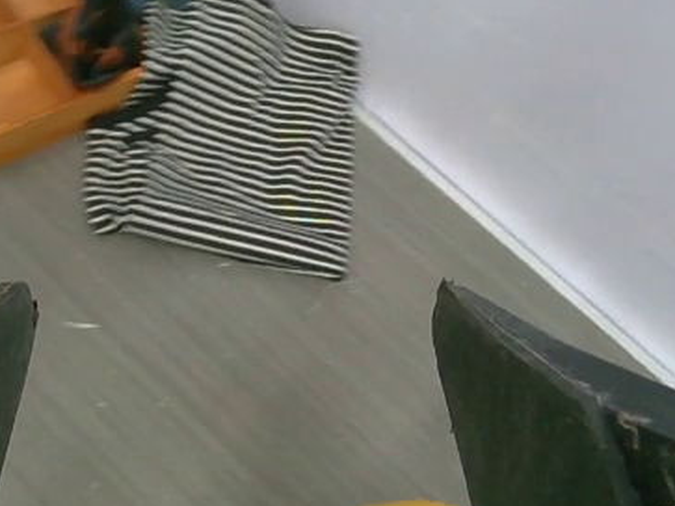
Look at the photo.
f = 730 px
Depth estimate for the point at (x=103, y=54), please. Report lengths in inches. Roughly is fine. Spell it out.
Twenty-two inches

What's the distance to the point at (x=646, y=276) from the camera position? Report lengths in inches. Roughly is fine. Spell it out.
Twenty-six inches

the camera and the point at (x=218, y=172) more than 10 inches apart?
Yes

